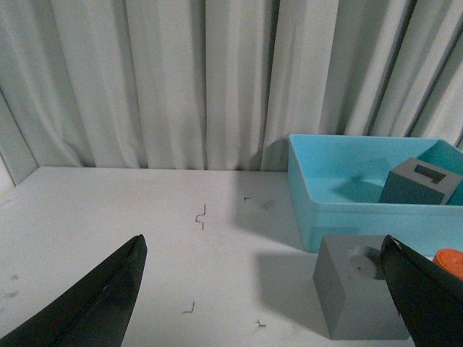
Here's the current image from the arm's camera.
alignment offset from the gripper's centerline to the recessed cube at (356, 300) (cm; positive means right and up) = 11.8, -18.3
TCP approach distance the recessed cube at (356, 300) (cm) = 11.2
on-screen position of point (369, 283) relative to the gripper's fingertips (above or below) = below
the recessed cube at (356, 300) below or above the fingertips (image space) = below
